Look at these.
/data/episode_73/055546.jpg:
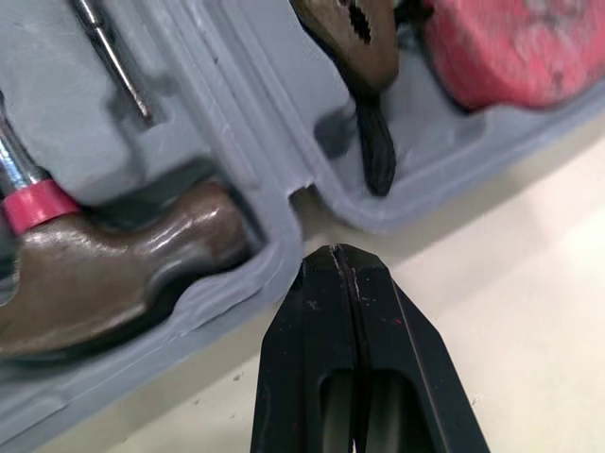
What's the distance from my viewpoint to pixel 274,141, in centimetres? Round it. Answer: 9 centimetres.
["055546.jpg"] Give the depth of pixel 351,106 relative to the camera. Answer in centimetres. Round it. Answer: 9 centimetres.
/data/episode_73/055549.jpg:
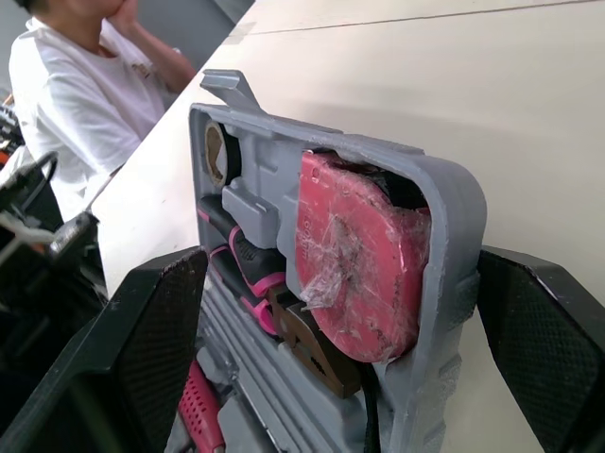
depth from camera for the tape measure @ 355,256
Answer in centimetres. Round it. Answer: 10 centimetres.
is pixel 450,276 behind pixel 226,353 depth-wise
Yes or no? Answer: No.
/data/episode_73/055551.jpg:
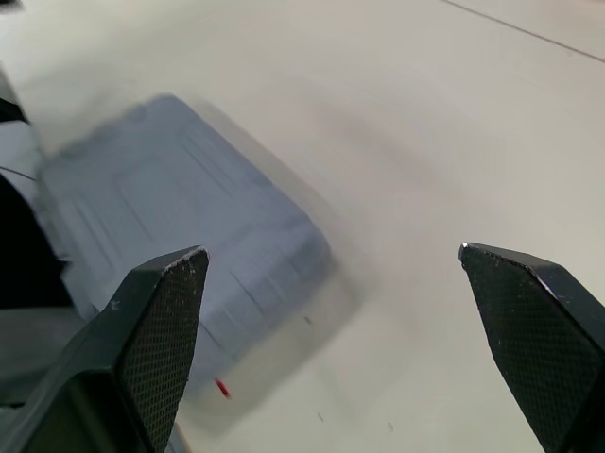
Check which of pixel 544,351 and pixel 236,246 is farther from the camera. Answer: Pixel 236,246.
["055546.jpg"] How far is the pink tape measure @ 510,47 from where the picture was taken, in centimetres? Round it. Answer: 10 centimetres.
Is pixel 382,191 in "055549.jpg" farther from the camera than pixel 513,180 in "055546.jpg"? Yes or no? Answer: No.
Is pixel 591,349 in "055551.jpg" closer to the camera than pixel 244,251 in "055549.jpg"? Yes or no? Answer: Yes.
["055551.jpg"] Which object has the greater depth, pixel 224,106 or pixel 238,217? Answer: Pixel 224,106.
